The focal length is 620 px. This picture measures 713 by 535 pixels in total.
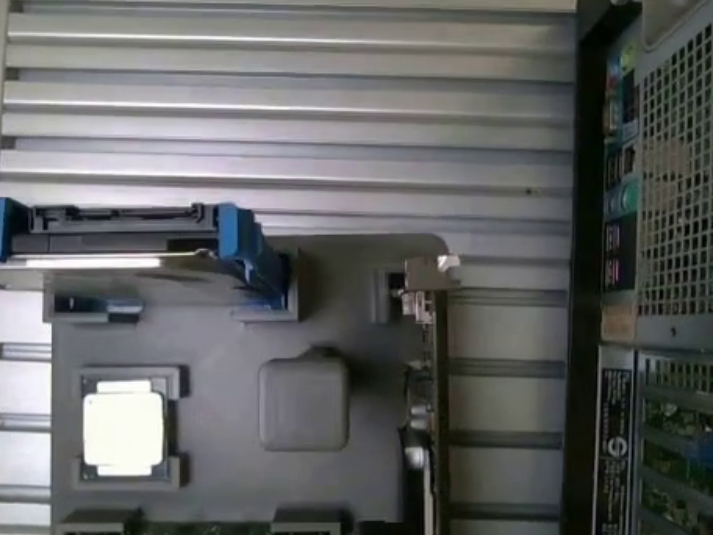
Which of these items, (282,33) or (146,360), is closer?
(146,360)

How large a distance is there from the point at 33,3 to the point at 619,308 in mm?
370

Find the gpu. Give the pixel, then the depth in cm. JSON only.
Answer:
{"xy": [432, 393], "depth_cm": 26.8}

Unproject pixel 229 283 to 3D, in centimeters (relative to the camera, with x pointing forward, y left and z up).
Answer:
(23.3, 4.8, -0.6)

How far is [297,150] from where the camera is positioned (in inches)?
13.95

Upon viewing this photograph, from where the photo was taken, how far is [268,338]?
0.334 metres

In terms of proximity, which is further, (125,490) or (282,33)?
(282,33)

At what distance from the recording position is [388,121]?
35.6 centimetres

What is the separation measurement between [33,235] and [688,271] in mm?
239

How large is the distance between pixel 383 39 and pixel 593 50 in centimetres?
11.4

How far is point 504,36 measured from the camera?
36.1 cm

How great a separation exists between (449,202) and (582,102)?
8.8 centimetres

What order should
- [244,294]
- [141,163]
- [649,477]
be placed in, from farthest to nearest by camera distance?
[141,163] > [649,477] > [244,294]

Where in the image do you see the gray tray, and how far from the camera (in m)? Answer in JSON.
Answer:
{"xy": [216, 352], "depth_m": 0.332}

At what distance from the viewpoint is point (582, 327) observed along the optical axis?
1.076 ft

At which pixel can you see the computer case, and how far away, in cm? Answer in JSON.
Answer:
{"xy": [691, 110], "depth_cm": 25.7}

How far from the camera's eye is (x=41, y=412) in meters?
0.334

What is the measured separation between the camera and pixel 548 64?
0.360m

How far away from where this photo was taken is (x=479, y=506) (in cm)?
33.2

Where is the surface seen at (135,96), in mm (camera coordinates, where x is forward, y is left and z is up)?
(356, 128, 98)
